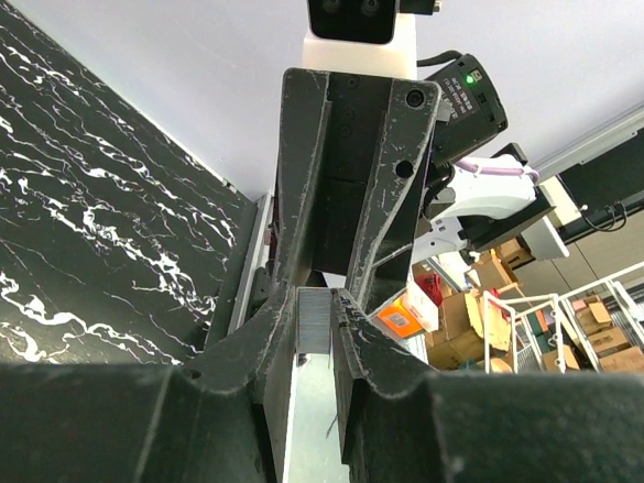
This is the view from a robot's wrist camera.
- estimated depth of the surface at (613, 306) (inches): 130.5
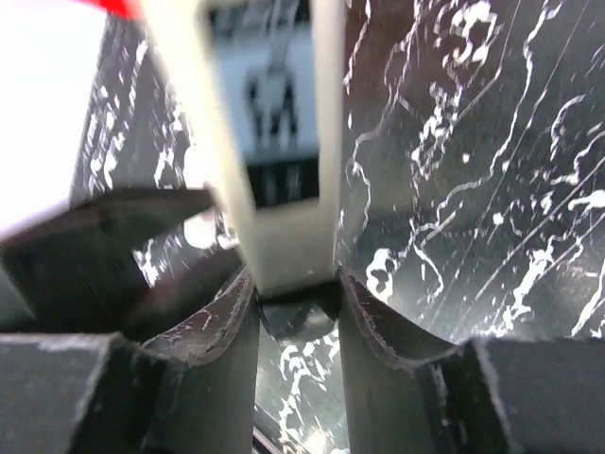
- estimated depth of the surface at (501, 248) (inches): 9.9
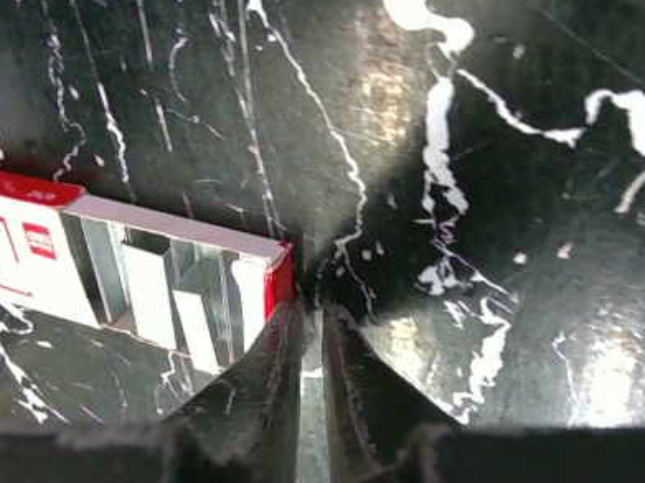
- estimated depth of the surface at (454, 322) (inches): 5.4
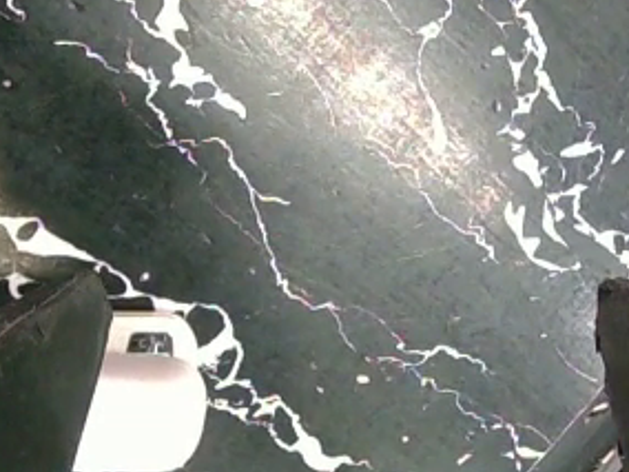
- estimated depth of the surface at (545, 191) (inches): 11.9
